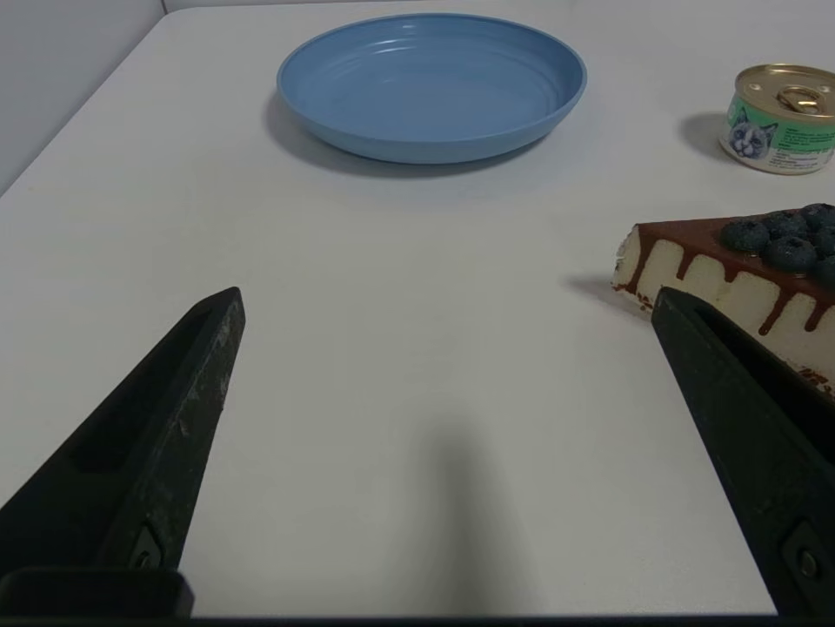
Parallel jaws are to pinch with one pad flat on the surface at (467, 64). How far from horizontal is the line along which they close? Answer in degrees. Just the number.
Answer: 83
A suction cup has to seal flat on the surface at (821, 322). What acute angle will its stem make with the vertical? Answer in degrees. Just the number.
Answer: 86
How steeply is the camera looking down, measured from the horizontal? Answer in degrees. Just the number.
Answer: 45
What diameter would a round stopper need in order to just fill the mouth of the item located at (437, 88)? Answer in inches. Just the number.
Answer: 7.3
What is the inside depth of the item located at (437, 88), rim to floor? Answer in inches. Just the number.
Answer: 0.9
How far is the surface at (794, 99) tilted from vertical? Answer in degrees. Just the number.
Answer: 88
